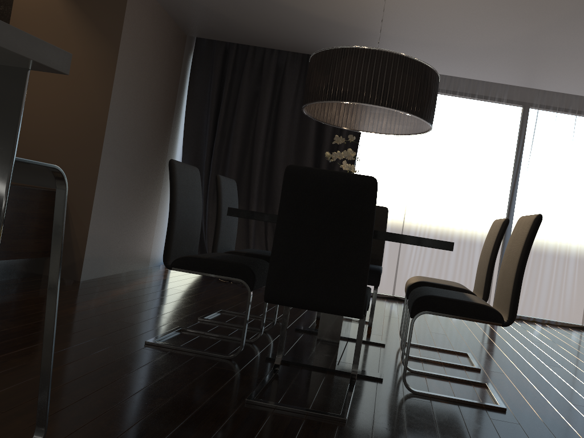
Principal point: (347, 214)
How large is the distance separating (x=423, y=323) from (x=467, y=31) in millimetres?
2539

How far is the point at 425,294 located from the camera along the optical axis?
2.49 metres

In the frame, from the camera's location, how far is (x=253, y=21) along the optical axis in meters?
4.67

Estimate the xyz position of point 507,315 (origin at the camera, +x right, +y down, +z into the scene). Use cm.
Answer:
(78, 49, 244)

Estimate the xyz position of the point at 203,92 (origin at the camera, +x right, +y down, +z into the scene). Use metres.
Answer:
(-1.62, -1.38, 5.67)

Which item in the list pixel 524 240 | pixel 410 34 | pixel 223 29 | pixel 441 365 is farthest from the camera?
pixel 223 29

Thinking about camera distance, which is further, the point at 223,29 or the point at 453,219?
the point at 453,219

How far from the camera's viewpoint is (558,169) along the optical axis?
582cm

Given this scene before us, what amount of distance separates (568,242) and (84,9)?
5.34 metres

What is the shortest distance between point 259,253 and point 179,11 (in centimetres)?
275

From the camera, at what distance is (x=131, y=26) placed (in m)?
4.14

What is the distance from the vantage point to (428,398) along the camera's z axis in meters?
2.41

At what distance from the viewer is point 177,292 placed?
13.6 feet

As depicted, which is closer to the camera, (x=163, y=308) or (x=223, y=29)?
(x=163, y=308)

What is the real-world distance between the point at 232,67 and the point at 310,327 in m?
3.29

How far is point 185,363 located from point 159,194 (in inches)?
130

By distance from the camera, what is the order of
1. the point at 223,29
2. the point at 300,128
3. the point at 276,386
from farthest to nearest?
1. the point at 300,128
2. the point at 223,29
3. the point at 276,386

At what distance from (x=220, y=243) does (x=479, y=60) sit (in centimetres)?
303

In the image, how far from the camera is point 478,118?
18.8 feet

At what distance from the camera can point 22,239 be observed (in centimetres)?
364

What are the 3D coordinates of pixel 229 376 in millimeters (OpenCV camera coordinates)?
(-535, 738, 2277)

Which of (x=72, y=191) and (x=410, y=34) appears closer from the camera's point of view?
(x=72, y=191)

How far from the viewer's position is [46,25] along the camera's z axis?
407 cm
